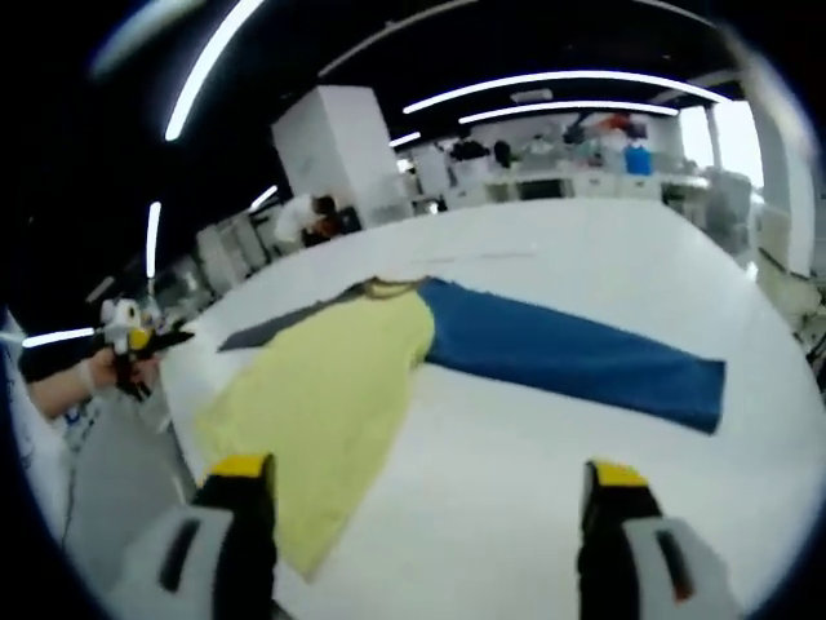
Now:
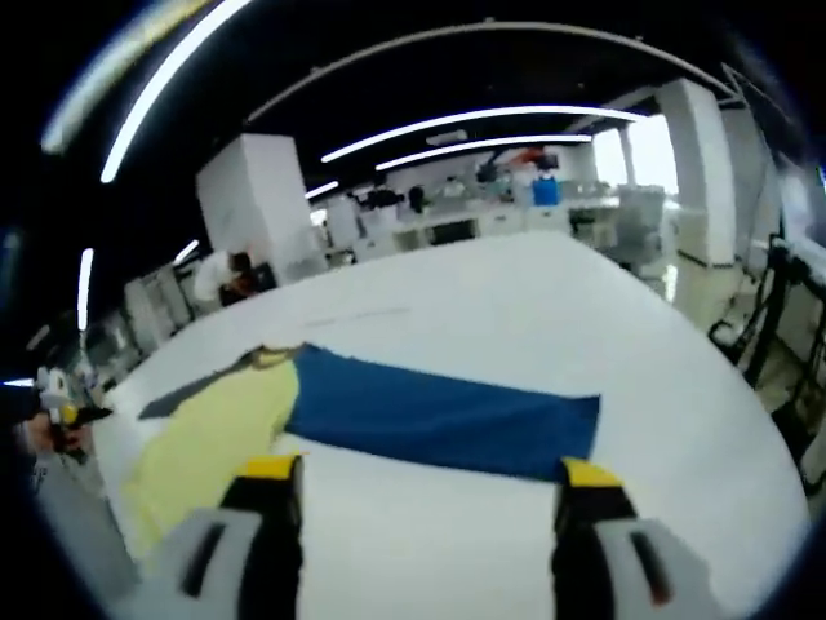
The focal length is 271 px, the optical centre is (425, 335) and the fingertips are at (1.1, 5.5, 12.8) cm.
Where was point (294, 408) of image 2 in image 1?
[434, 339]
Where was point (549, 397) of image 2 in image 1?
[684, 354]
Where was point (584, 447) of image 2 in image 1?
[715, 406]
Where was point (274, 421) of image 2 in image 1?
[414, 350]
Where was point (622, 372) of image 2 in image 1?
[741, 344]
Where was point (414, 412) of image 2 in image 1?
[571, 351]
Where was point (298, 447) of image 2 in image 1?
[442, 378]
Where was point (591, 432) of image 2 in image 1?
[720, 393]
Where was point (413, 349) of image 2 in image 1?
[552, 291]
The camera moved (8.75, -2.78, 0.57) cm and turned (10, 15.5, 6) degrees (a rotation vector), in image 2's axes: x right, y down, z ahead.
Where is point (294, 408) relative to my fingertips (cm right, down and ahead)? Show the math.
In image 1: (434, 339)
Lens distortion: too large to triangulate
Estimated depth ≈ 29.2 cm
Right of the camera ≈ -15.7 cm
Down from the camera ≈ 8.9 cm
From the fingertips = (right, down, depth) - fingertips = (-15.7, 8.9, 29.2) - (1.1, 5.5, 12.8) = (-16.8, 3.4, 16.4) cm
If I closed now, would that point be between the fingertips? no
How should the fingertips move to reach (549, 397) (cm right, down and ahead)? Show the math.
In image 1: (684, 354)
Lens distortion: too large to triangulate
Estimated depth ≈ 22.6 cm
Right of the camera ≈ 11.4 cm
Down from the camera ≈ 5.7 cm
From the fingertips = (right, down, depth) - fingertips = (11.4, 5.7, 22.6) - (1.1, 5.5, 12.8) = (10.3, 0.2, 9.8) cm
If I closed now, would that point be between the fingertips? no
